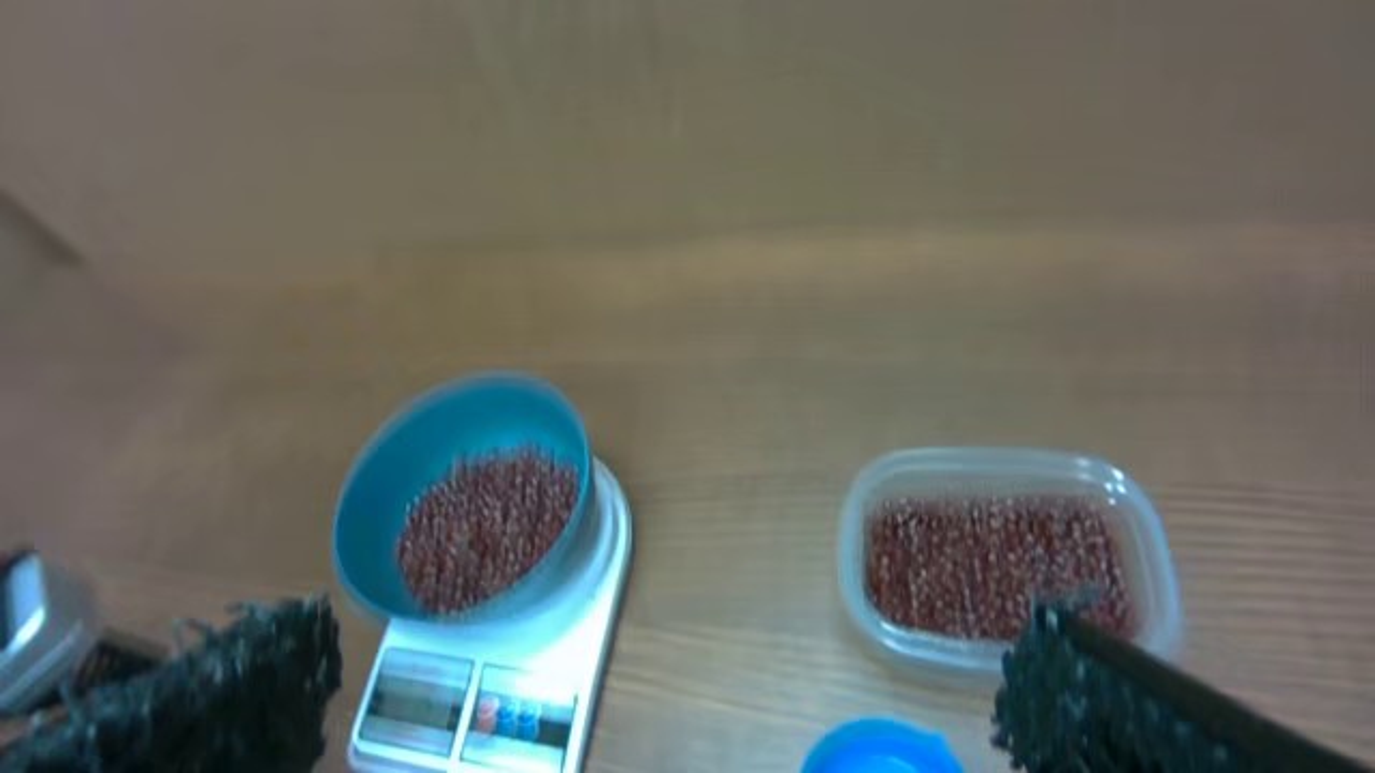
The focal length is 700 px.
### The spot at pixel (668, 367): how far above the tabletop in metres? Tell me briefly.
It's 0.000 meters up.

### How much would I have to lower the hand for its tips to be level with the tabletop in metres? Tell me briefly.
I'd estimate 0.349 meters.

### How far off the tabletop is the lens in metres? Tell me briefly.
It's 0.443 meters up.

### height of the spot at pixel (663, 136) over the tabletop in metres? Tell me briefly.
Its height is 0.106 meters.

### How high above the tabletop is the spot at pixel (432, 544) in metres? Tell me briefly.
It's 0.059 meters up.

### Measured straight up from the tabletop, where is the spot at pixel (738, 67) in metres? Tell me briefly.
Its height is 0.161 meters.

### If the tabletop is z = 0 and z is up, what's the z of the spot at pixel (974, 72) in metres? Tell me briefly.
It's 0.137 meters up.

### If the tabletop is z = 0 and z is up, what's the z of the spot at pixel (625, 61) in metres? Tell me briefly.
Its height is 0.175 meters.

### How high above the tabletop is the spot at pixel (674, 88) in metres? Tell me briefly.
It's 0.149 meters up.

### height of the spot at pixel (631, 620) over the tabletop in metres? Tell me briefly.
Its height is 0.000 meters.

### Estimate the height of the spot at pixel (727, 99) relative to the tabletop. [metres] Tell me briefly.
It's 0.135 meters up.

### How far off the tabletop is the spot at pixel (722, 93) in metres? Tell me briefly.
Its height is 0.140 meters.

